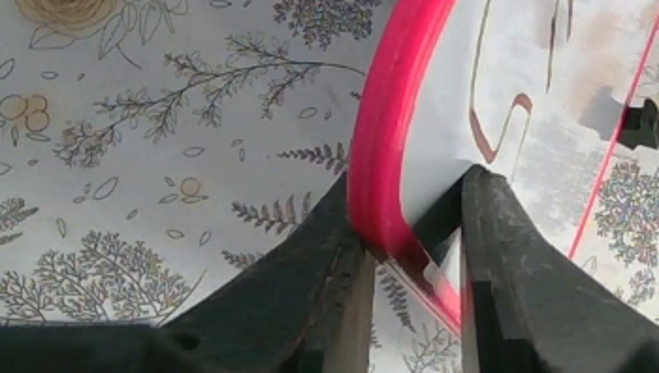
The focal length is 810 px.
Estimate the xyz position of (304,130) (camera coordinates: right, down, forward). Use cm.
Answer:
(-1.0, -2.5, 35.6)

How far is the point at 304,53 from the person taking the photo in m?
0.354

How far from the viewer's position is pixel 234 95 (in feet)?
1.127

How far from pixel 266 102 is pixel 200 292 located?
0.268ft

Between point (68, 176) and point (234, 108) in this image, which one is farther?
point (234, 108)

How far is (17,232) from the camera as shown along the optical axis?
0.317 meters

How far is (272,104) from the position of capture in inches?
13.78

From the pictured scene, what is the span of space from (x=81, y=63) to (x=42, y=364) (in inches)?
11.94

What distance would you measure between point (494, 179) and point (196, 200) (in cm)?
22.3

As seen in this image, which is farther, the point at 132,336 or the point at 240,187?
the point at 240,187

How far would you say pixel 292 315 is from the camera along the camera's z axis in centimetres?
8.3

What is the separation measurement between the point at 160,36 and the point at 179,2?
1.6cm

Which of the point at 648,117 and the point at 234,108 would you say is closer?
the point at 234,108

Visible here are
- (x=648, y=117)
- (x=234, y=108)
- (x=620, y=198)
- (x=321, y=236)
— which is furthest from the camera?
(x=620, y=198)

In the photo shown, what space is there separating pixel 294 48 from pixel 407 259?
0.811ft

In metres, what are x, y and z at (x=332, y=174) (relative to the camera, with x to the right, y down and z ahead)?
(0.002, -0.006, 0.360)

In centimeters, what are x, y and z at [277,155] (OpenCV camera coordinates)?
(-2.1, -1.4, 35.1)

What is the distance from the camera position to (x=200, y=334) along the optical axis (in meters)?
0.077

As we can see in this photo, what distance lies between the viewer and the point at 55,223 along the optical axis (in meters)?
0.321

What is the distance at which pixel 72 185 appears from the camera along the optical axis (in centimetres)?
32.3

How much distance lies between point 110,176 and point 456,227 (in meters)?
0.220

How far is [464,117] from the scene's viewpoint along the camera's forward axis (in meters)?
0.125

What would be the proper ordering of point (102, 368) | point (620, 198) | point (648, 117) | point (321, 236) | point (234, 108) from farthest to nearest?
point (620, 198), point (648, 117), point (234, 108), point (321, 236), point (102, 368)
